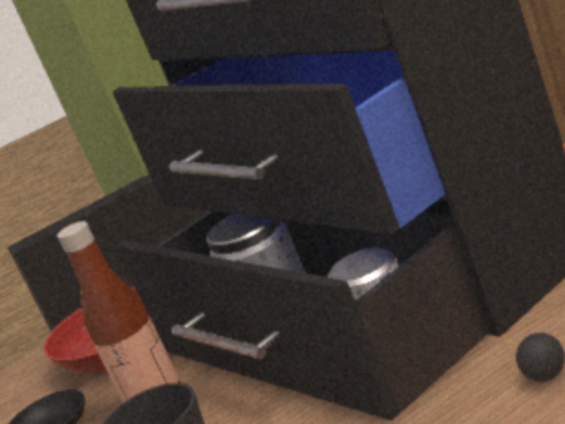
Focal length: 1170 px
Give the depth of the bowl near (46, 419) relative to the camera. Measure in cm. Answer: approximately 133.1 cm
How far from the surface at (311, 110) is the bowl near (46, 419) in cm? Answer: approximately 52.1 cm
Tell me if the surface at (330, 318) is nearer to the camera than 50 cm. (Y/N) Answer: N
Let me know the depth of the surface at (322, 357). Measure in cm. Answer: approximately 109.3 cm
